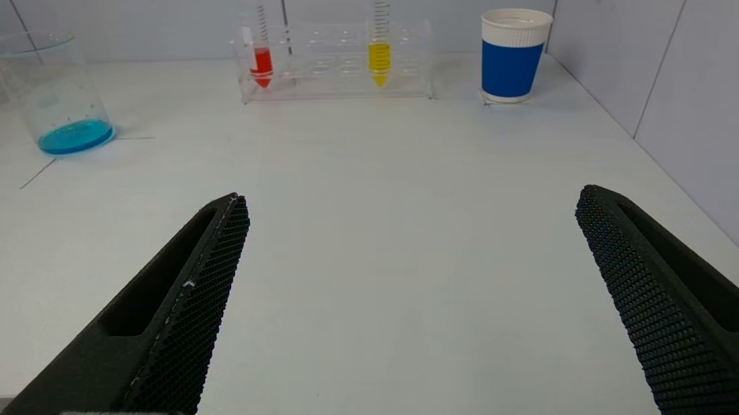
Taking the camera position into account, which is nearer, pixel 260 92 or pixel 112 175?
pixel 112 175

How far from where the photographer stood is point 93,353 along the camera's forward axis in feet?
0.24

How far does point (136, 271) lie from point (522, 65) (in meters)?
0.43

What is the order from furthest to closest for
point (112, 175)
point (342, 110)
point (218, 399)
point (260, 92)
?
point (260, 92)
point (342, 110)
point (112, 175)
point (218, 399)

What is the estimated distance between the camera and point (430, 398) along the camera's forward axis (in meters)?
0.23

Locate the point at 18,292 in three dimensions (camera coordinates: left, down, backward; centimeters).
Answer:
(24.2, 5.9, -30.2)

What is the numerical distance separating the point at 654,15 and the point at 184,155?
0.48 m

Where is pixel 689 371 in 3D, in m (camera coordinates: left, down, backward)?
(-0.058, 0.030, -0.077)

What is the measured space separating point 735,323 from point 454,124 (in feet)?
1.38

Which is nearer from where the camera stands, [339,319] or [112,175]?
[339,319]

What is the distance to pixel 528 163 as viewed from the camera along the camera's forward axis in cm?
41.2

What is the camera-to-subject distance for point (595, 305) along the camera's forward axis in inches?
10.67

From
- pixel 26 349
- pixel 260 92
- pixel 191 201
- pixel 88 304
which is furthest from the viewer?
pixel 260 92

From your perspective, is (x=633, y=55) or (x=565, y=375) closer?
(x=565, y=375)

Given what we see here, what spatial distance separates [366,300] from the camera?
28.3 cm

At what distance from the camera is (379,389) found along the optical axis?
0.23m

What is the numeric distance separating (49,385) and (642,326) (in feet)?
0.37

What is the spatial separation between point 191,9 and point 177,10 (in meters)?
0.02

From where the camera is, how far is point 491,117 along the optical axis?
49.5 centimetres

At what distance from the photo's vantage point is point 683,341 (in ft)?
0.26

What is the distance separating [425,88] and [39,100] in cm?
41.1

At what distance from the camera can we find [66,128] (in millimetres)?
450

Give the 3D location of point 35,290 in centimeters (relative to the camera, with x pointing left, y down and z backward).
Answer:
(23.1, 5.8, -30.3)
